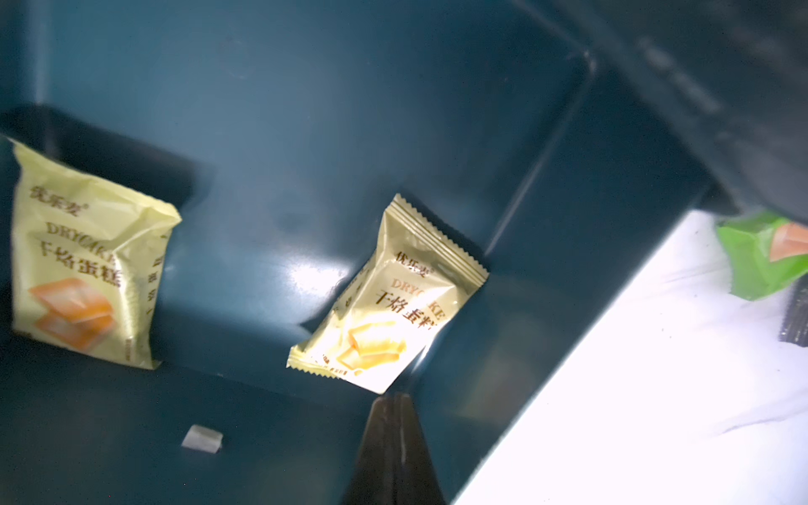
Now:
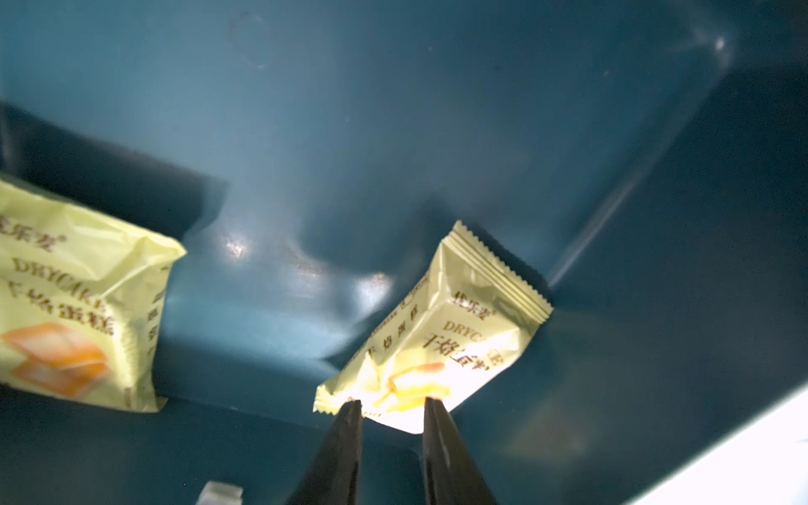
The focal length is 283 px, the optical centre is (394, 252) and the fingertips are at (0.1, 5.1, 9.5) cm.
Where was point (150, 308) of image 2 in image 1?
[151, 271]
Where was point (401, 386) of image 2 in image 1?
[362, 342]
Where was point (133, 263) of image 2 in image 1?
[139, 226]
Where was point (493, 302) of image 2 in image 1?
[432, 263]
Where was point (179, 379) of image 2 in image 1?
[172, 345]
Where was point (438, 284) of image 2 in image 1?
[383, 245]
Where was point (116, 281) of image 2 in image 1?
[125, 240]
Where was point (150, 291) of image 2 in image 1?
[151, 254]
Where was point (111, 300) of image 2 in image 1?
[120, 256]
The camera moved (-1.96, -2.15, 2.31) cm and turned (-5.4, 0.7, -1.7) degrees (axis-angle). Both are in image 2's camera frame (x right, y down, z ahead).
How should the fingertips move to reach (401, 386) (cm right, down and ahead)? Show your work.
In image 1: (362, 342)
Lens distortion: small
With the camera's turn undone = (362, 342) rotated by (5.4, -0.7, 1.7) degrees = (357, 313)
Disparity in y = 313 - 386 = -73 px
Pixels from centre = 313 - 252 = 61 px
Depth = (focal length · move down - pixels from centre · move ahead) / disparity = (283 · (-2.15) - 61 · 2.31) / (-73) = (-608.45 - 140.91) / (-73) = -749.36 / (-73) = 10.3 cm
Right of the camera ≈ 0.3 cm
Down from the camera ≈ 4.5 cm
Offset = (right, down, depth) - fingertips = (0.3, 4.5, 10.3) - (0.1, 5.1, 9.5) = (0.2, -0.6, 0.8) cm
Between the fingers? maybe
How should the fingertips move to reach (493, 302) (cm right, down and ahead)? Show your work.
In image 1: (432, 263)
Lens distortion: small
With the camera's turn undone = (432, 263) rotated by (5.4, -0.7, 1.7) degrees = (429, 237)
Disparity in y = 237 - 302 = -65 px
Pixels from centre = 237 - 252 = -15 px
Depth = (focal length · move down - pixels from centre · move ahead) / disparity = (283 · (-2.15) - (-15) · 2.31) / (-65) = (-608.45 - (-34.65)) / (-65) = -573.8 / (-65) = 8.8 cm
Right of the camera = (x - centre x) · depth / focal length = (493 - 394) · 8.8 / 283 = 3.1 cm
Down from the camera = (y - centre y) · depth / focal length = (302 - 252) · 8.8 / 283 = 1.6 cm
Offset = (right, down, depth) - fingertips = (3.1, 1.6, 8.8) - (0.1, 5.1, 9.5) = (3.0, -3.5, -0.7) cm
Between the fingers? no
